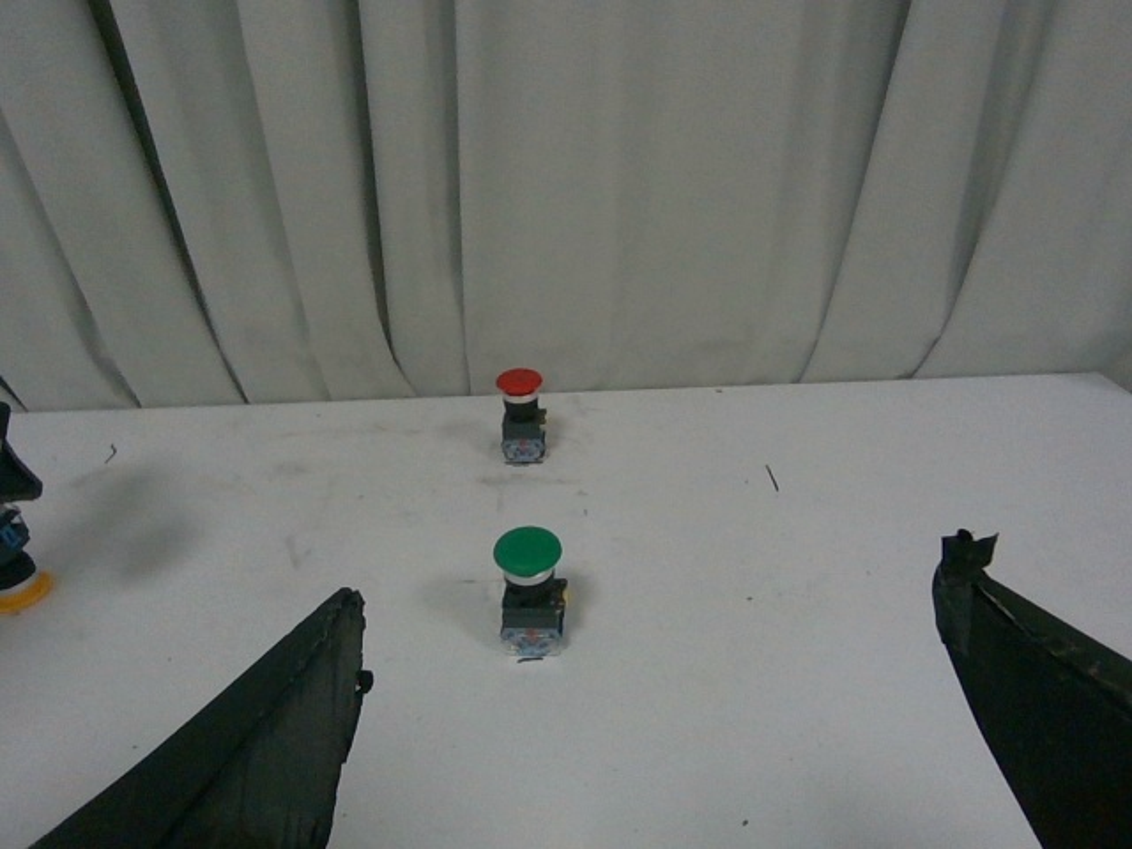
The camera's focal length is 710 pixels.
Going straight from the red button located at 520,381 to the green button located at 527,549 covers 20.8 cm.
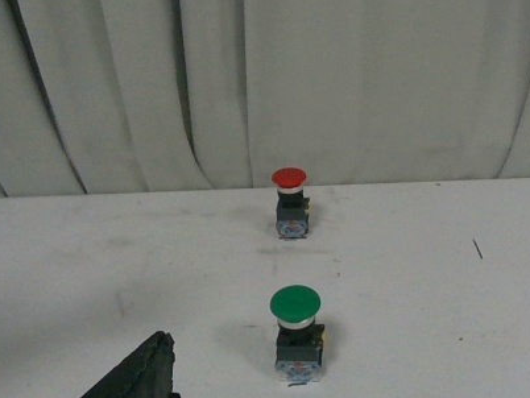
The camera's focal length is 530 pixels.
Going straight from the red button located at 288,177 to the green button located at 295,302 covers 20.8 cm.
